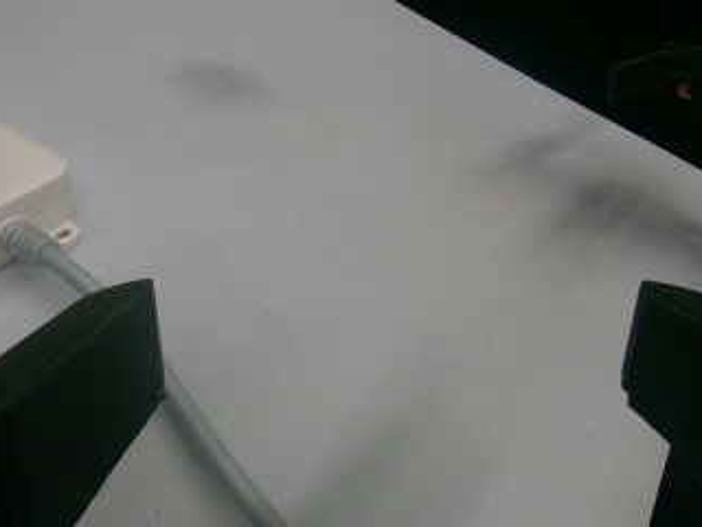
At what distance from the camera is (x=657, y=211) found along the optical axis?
40.0cm

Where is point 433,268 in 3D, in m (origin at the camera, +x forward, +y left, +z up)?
(0.258, -0.044, -0.003)

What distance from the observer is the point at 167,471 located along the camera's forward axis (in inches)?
5.69

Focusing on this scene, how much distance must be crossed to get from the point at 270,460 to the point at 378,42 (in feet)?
1.459

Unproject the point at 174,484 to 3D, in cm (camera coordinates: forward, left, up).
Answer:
(14.2, 5.3, -6.6)

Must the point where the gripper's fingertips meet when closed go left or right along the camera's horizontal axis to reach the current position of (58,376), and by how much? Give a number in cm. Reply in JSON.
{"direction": "left", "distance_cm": 4.7}

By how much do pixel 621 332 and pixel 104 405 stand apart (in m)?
0.273

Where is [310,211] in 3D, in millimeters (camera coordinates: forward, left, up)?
(261, 22, 28)

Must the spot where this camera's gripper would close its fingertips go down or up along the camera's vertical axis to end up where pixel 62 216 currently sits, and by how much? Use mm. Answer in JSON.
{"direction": "up", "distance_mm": 27}

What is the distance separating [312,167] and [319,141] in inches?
1.33

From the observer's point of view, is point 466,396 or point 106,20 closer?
point 466,396

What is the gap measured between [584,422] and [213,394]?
16.0 centimetres

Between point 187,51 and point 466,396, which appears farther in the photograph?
point 187,51

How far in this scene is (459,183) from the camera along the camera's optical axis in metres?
0.334

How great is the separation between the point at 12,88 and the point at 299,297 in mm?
204

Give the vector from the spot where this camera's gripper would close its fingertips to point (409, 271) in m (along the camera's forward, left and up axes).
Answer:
(0.136, -0.021, 0.004)

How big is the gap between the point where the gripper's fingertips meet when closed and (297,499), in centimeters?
8.2

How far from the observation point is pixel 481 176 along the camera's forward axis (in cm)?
35.1

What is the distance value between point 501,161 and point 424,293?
18.7cm

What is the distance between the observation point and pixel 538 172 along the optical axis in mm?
386

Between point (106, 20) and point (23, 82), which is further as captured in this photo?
point (106, 20)

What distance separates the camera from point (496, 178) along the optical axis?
1.163 feet

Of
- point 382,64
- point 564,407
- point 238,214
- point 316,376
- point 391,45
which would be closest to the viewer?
point 316,376

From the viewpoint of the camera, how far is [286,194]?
0.872 ft

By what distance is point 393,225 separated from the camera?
0.276 metres

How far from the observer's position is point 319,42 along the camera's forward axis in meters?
0.439

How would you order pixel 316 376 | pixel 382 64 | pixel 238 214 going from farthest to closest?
pixel 382 64
pixel 238 214
pixel 316 376
